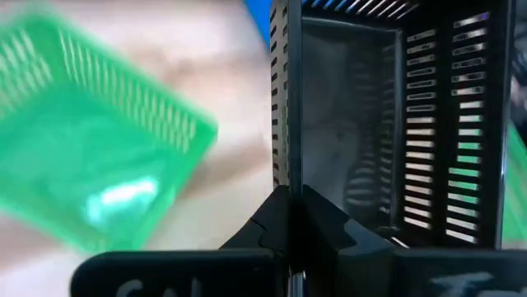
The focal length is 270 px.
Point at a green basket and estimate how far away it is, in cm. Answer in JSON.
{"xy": [107, 139], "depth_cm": 22.6}
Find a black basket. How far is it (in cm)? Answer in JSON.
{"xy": [390, 73], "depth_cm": 16.2}
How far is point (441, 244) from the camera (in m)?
0.151
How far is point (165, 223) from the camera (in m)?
0.222
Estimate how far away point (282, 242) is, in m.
0.062
